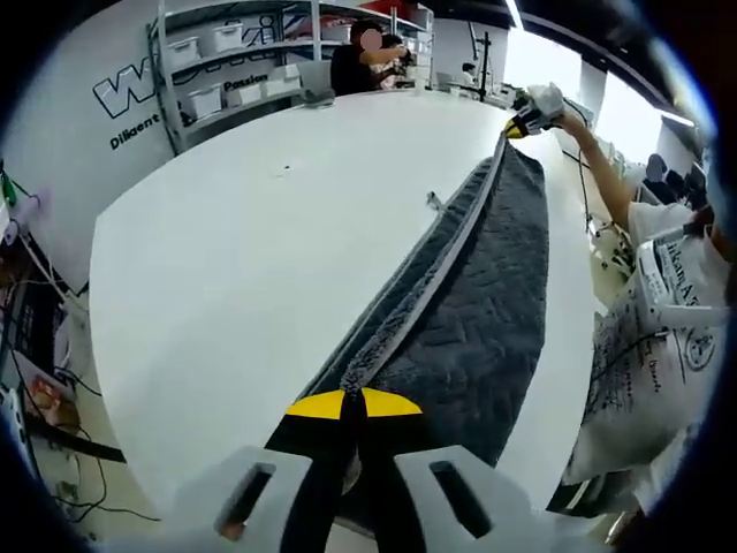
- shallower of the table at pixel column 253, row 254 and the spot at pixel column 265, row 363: The spot at pixel column 265, row 363.
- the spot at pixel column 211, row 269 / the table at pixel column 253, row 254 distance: 6.2 centimetres.
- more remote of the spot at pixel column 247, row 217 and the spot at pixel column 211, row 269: The spot at pixel column 247, row 217.
